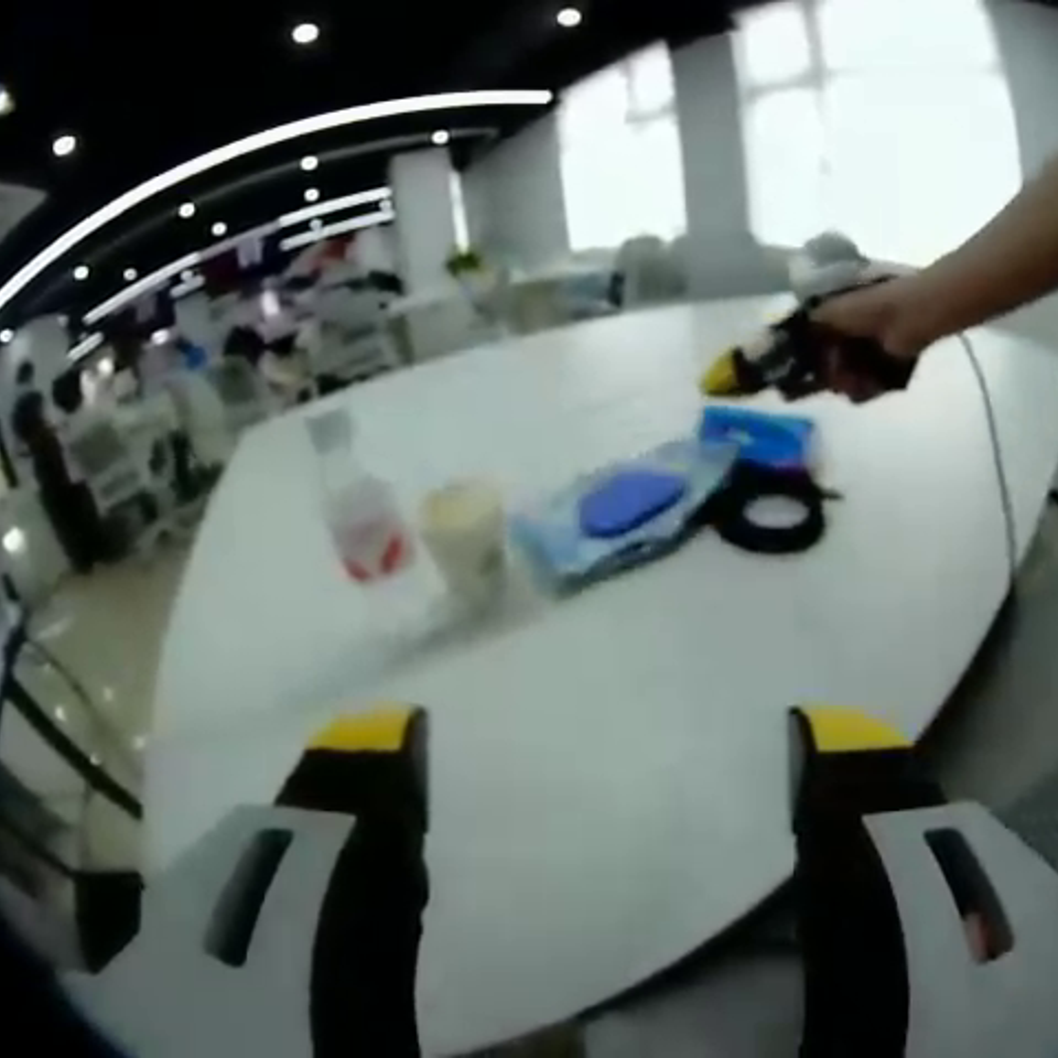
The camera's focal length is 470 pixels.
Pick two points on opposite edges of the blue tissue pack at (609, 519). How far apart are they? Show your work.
True size ≈ 19.9 cm
Endpoints: (523, 552), (725, 476)
Size in pixels = √((725 - 523)² + (552 - 476)²) = 216 px
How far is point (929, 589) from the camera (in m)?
0.30
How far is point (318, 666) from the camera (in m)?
0.30
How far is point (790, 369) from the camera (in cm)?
36.3
